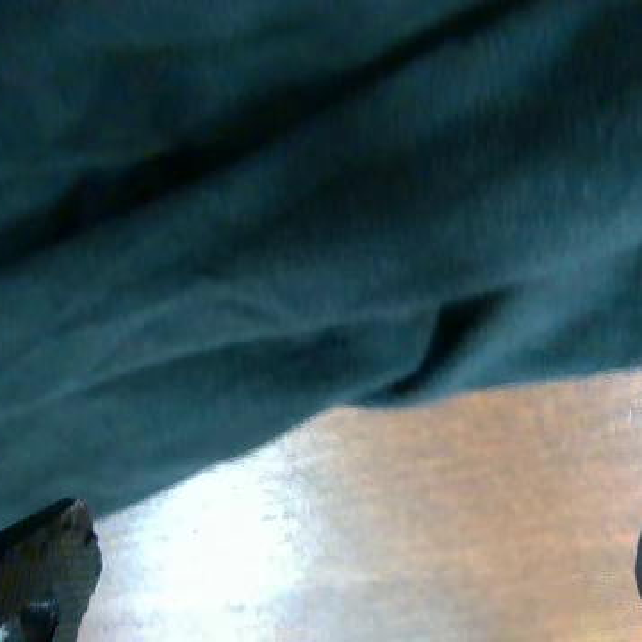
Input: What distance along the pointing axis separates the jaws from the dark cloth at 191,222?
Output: 0.089 metres.
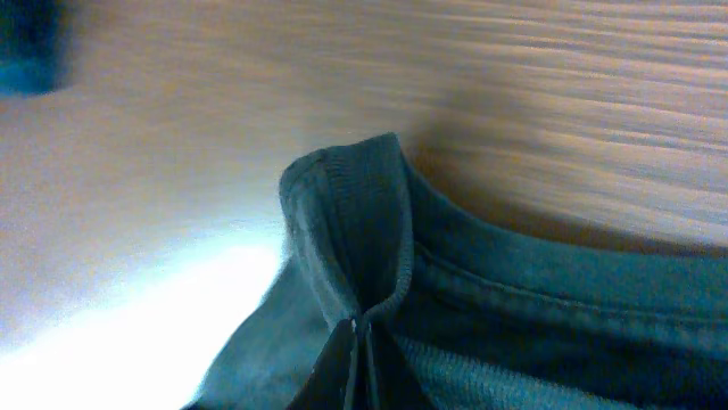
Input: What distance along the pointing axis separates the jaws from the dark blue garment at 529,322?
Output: 0.027 metres.
